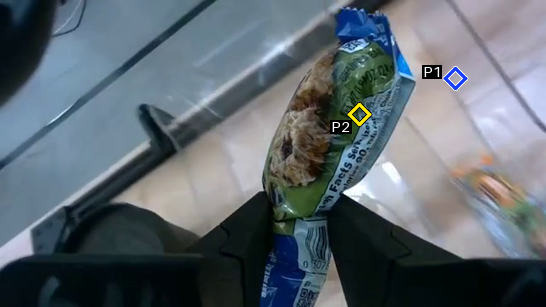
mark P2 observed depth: 7.7 cm
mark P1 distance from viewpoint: 26.3 cm
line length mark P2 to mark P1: 24.7 cm
